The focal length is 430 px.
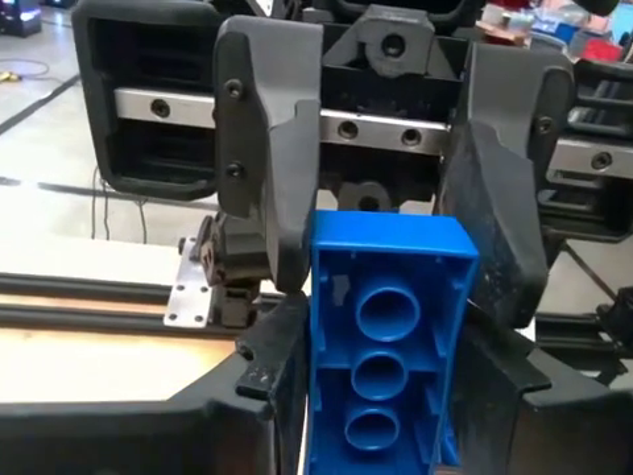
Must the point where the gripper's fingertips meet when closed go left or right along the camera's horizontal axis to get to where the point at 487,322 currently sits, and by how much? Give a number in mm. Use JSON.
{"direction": "right", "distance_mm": 19}

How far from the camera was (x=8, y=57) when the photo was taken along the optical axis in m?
3.67

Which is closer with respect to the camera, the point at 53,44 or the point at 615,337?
the point at 615,337

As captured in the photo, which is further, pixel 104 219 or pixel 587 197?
pixel 104 219

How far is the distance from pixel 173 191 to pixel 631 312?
69.6 cm

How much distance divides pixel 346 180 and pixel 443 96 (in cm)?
4.3

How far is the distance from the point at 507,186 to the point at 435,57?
6.9cm

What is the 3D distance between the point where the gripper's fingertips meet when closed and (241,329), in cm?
44.9

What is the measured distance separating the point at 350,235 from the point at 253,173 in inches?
2.12

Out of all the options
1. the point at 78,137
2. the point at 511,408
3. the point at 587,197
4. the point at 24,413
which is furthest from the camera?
the point at 78,137

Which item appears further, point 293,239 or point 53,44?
point 53,44

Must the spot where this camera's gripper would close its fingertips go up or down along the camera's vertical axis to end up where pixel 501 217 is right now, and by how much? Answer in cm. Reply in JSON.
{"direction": "up", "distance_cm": 2.4}

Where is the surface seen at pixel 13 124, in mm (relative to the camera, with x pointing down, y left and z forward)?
(-709, 1900, 2741)

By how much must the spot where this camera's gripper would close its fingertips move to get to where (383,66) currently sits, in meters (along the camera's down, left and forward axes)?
(-0.073, -0.006, 0.022)

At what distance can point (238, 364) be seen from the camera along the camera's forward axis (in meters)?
0.07

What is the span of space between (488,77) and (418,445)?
0.09 meters

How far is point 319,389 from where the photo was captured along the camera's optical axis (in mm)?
92

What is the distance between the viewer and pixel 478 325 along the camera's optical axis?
8.2cm

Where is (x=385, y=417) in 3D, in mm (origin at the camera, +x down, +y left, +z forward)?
(41, -16, 97)

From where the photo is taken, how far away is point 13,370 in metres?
0.45

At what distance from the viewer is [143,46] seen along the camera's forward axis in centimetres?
12.7

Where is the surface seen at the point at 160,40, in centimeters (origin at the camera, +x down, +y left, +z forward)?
(-5.8, 4.6, 12.7)

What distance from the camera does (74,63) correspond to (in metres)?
3.80

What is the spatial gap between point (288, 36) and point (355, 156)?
0.161 ft

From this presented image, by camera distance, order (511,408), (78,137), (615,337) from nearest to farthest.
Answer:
(511,408) → (615,337) → (78,137)

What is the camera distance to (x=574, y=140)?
133mm

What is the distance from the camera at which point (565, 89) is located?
107 mm
